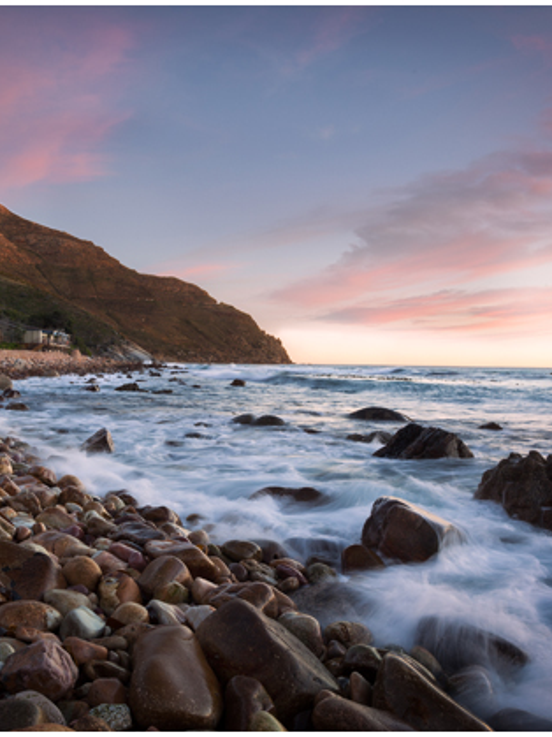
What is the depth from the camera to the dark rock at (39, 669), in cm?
218.9
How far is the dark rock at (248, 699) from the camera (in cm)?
230.5
